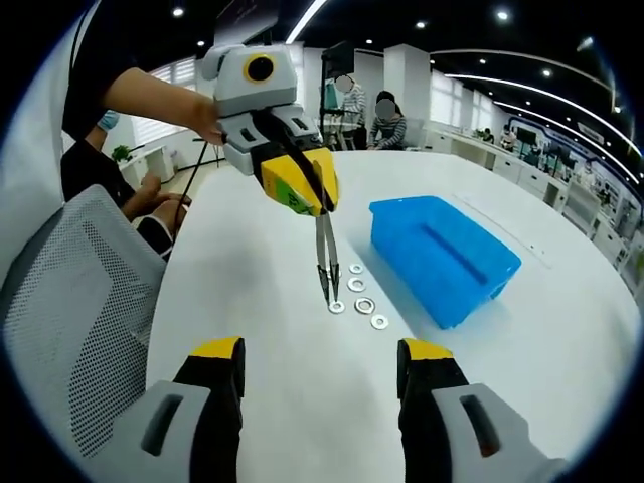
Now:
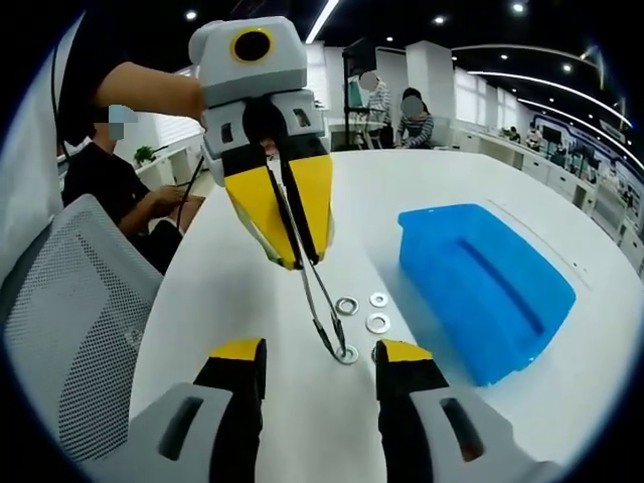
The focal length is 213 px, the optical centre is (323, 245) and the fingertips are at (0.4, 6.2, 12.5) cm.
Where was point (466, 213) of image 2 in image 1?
[427, 203]
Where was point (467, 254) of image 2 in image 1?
[427, 235]
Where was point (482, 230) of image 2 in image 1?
[440, 216]
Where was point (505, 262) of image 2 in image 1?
[459, 239]
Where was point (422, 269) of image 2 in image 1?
[390, 245]
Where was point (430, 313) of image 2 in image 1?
[398, 278]
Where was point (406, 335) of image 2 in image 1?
[380, 294]
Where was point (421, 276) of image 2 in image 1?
[389, 250]
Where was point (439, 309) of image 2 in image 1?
[404, 274]
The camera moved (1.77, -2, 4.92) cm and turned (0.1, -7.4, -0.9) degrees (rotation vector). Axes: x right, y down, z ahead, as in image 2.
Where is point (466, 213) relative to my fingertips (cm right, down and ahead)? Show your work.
In image 1: (427, 203)
Lens distortion: large, but it mostly cancels out here
Without the rotation = (427, 203) rotated by (-0.1, 7.4, 0.9) degrees = (464, 202)
Disparity in y = 202 - 213 = -11 px
Pixels from centre = 202 - 245 = -43 px
Depth = (focal length * move down - pixels from centre * move ahead) / disparity = (213 * (-2) - (-43) * 4.92) / (-11) = (-426 - (-211.56)) / (-11) = -214.44 / (-11) = 19.5 cm
Right of the camera: about 15.8 cm
Down from the camera: about -3.5 cm
From the fingertips = (right, down, depth) - fingertips = (15.8, -3.5, 19.5) - (0.4, 6.2, 12.5) = (15.4, -9.7, 7.0) cm
Between the fingers? no
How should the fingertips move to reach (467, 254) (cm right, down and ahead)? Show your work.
In image 1: (427, 235)
Lens distortion: too large to triangulate
Depth by eye: about 20.6 cm
Right of the camera: about 16.7 cm
Down from the camera: about 1.1 cm
From the fingertips = (right, down, depth) - fingertips = (16.7, 1.1, 20.6) - (0.4, 6.2, 12.5) = (16.3, -5.1, 8.1) cm
Between the fingers? no
